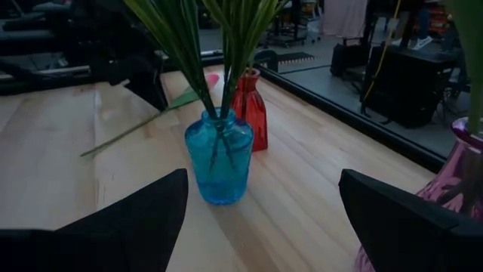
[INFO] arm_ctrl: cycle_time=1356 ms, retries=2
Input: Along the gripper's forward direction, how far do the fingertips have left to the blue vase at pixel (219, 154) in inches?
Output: 4.7 in
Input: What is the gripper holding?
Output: The gripper isn't holding anything; its jaws are open.
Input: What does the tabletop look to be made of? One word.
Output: Wood
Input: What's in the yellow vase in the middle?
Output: It's blue, not yellow, and holds green stems.
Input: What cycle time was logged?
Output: The logged cycle time was 1356 ms.
